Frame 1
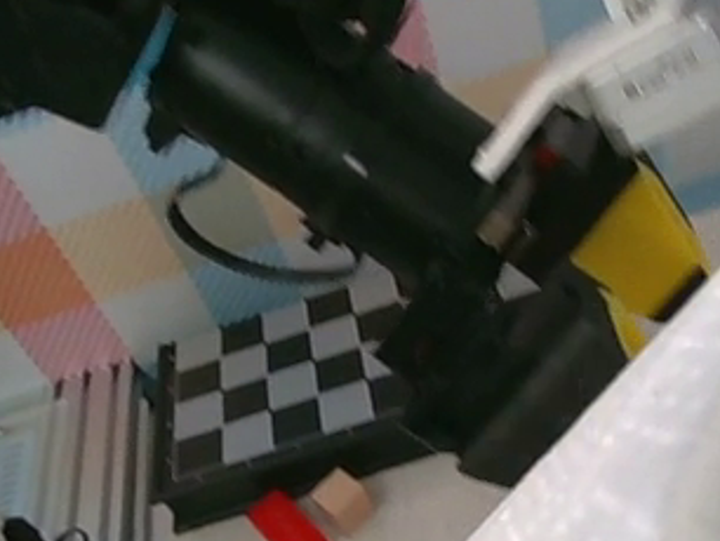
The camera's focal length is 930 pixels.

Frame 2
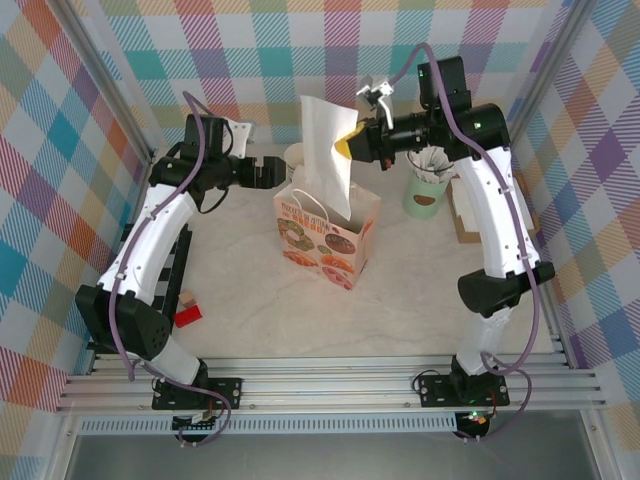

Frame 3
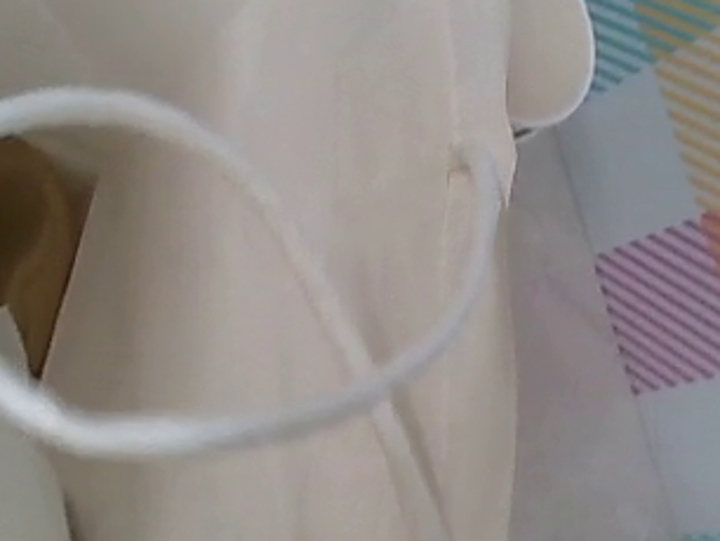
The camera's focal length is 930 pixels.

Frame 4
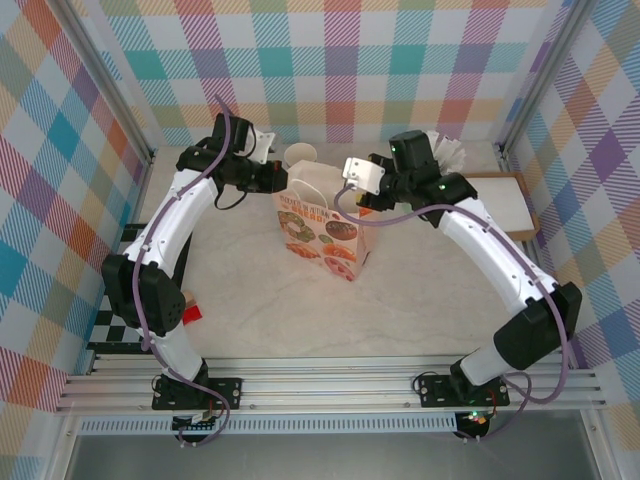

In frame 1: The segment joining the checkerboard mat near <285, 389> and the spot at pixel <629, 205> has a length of 17 inches.
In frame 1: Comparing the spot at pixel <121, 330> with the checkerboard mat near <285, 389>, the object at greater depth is the spot at pixel <121, 330>.
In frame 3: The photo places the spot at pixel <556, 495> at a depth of 19 inches.
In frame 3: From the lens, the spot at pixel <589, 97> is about 22 inches away.
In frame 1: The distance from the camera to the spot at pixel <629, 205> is 13 inches.
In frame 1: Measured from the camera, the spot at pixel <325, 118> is 11 inches away.
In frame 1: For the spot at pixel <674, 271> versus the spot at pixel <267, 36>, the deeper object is the spot at pixel <674, 271>.
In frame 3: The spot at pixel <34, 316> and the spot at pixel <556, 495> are 11 inches apart.
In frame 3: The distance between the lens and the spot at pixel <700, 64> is 19 inches.
